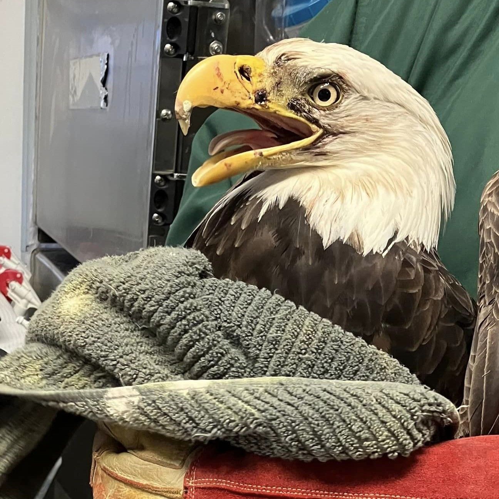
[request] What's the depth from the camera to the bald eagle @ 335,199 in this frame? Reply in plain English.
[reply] It's about 43.0 cm away.
